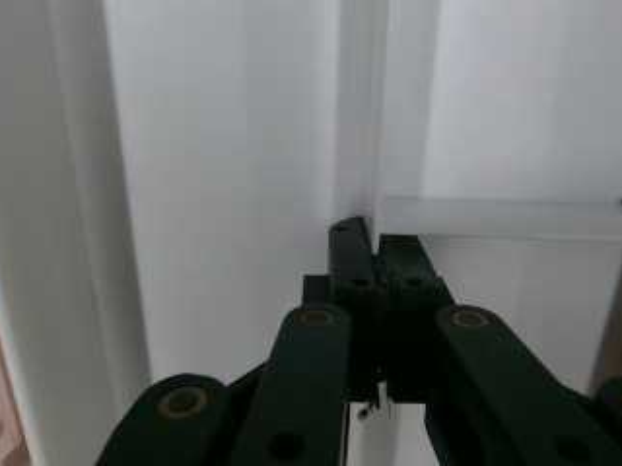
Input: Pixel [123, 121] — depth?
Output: approximately 16.8 cm
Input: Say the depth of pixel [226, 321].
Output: approximately 19.1 cm
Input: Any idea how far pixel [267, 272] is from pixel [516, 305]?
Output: approximately 10.3 cm
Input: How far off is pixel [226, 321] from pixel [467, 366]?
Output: approximately 14.5 cm
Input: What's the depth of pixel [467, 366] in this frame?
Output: approximately 6.0 cm
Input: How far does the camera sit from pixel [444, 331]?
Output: approximately 6.9 cm
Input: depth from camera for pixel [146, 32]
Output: approximately 15.7 cm
